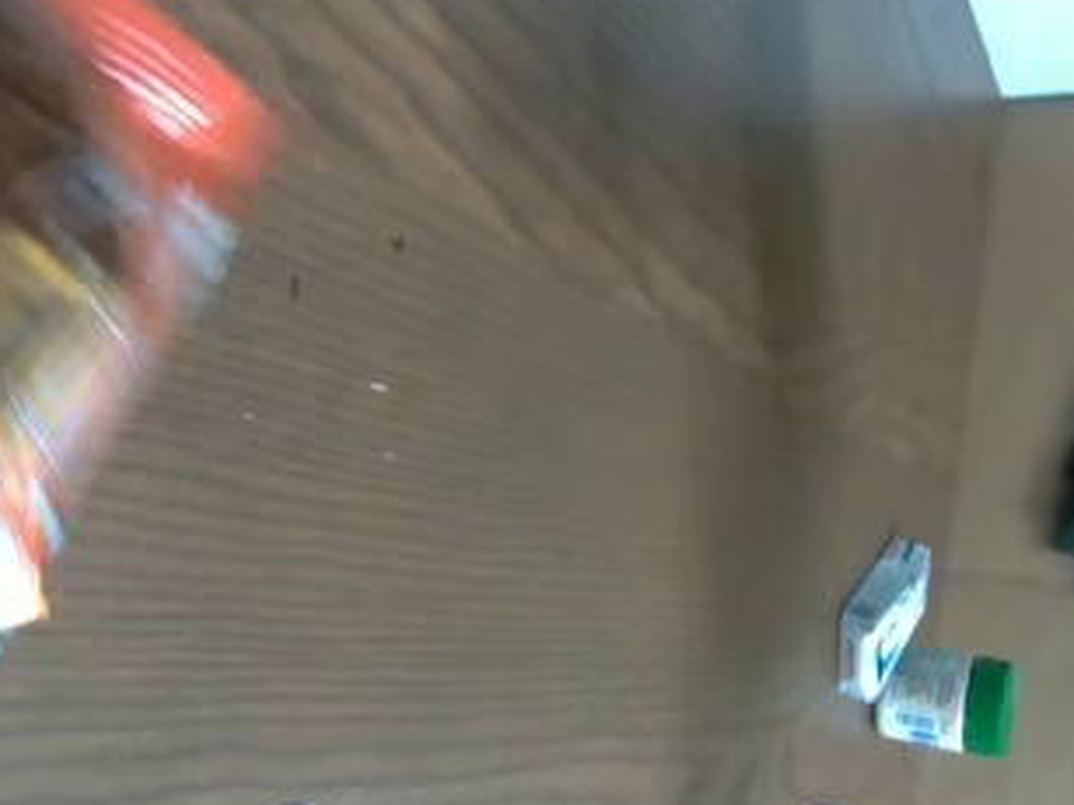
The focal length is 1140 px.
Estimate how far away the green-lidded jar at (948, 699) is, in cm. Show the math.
Real span ≈ 6.3 cm
Edge pixels: (941, 746), (955, 653)
Apparent span = √((955 − 941)² + (746 − 653)²) = 94 px
Depth = focal length × real span ÷ apparent span = 1140 × 6.3 ÷ 94 = 76.4 cm
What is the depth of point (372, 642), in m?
0.291
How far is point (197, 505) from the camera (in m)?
0.234
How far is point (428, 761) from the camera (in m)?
0.317
